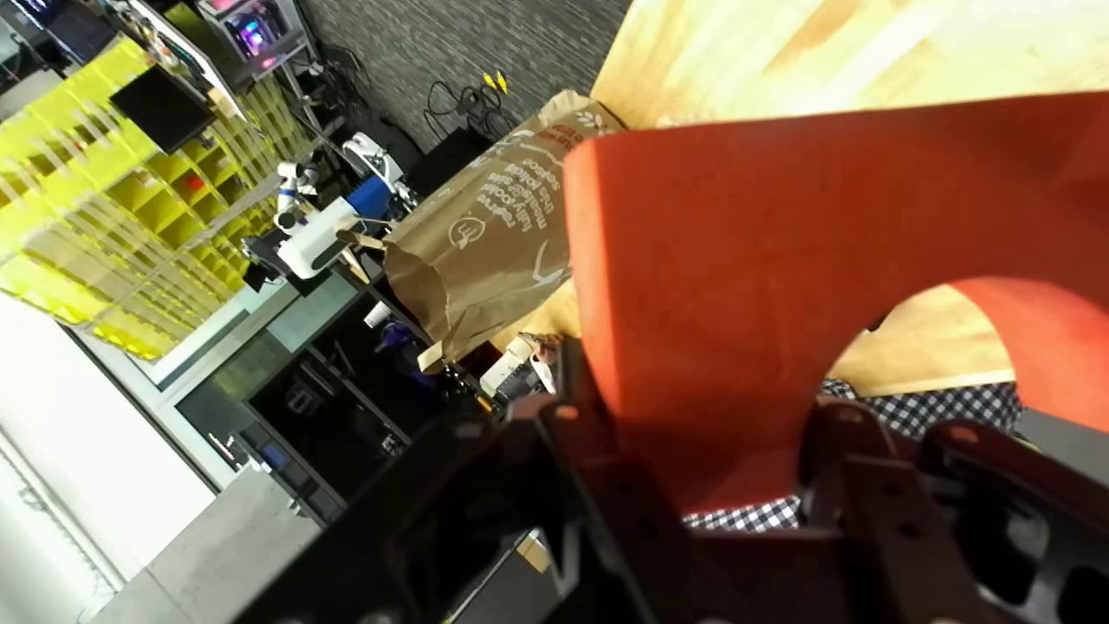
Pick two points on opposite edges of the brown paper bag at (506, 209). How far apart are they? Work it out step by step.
True span ≈ 21.9 cm
Edges: (471, 164), (564, 281)
Apparent span = √((564 - 471)² + (281 - 164)²) = 149 px
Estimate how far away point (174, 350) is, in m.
5.694
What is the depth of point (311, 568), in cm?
8.4
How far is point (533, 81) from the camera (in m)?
2.872
